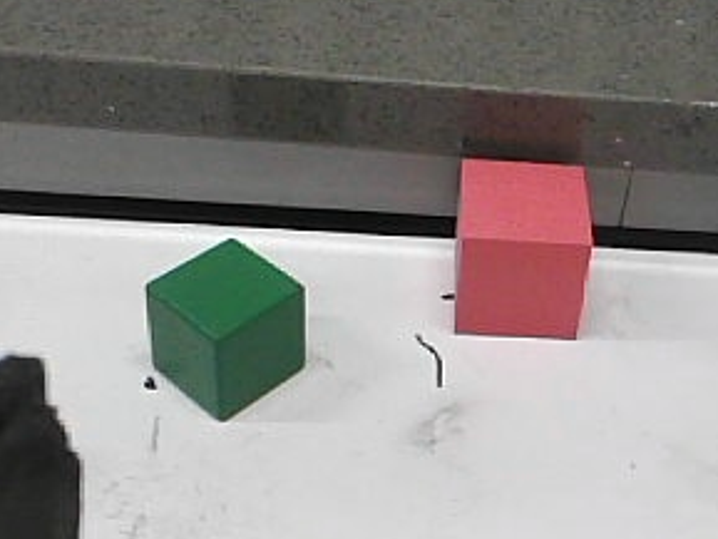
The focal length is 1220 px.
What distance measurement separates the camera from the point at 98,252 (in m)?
0.617

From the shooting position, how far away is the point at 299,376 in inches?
21.82

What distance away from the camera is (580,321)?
22.27 inches

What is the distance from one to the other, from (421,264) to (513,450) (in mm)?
125

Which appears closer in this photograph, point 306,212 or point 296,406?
point 296,406

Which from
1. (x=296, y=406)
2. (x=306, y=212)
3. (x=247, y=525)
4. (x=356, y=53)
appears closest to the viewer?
(x=247, y=525)

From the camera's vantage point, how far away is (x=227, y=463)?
516 mm

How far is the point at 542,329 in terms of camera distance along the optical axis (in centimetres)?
57.0

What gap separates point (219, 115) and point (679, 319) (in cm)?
24.4

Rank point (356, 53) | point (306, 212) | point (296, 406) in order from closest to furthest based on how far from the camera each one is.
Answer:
point (296, 406) < point (356, 53) < point (306, 212)

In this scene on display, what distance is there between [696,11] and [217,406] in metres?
0.324

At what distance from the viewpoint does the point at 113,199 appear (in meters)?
0.639

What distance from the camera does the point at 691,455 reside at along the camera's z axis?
1.710 ft

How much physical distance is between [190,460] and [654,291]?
0.240 metres

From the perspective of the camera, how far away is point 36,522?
0.097m

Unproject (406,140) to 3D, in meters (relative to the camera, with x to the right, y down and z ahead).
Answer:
(0.023, -0.063, 0.593)

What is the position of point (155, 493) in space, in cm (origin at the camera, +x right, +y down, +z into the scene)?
(-8.0, 8.8, 50.5)

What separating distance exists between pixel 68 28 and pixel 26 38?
0.066ft

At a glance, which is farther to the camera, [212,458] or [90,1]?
[90,1]

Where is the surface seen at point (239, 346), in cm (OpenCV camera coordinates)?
(-4.9, 3.1, 51.6)

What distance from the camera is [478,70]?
577mm

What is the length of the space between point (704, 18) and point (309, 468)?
31.5 cm

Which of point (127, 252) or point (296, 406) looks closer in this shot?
point (296, 406)
